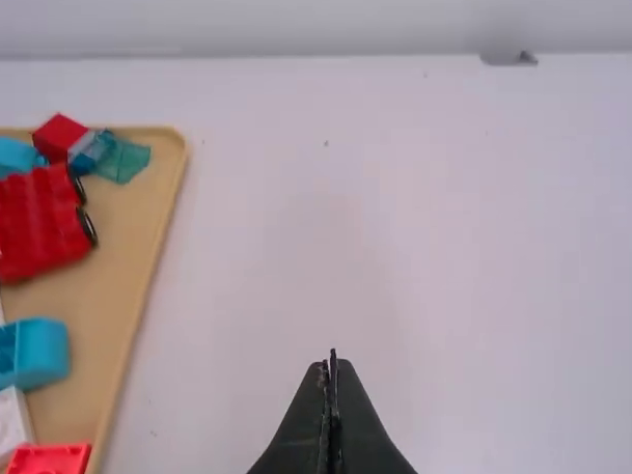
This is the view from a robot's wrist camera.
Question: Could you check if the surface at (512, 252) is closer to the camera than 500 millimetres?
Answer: Yes

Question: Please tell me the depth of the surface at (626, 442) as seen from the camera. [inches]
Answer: 8 inches

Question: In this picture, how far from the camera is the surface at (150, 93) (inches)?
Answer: 17 inches

